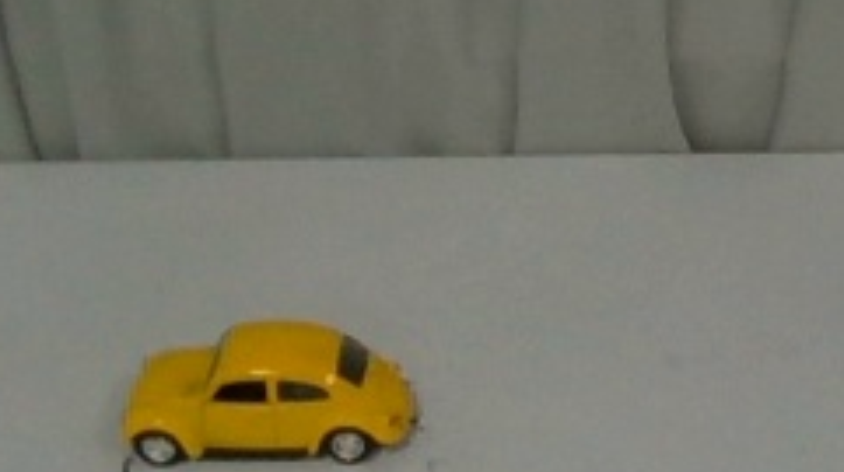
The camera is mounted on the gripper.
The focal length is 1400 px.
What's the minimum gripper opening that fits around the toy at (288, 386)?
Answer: 1.8 inches
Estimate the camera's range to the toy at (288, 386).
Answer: 18.5 inches
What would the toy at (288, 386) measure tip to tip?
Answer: 3.8 inches
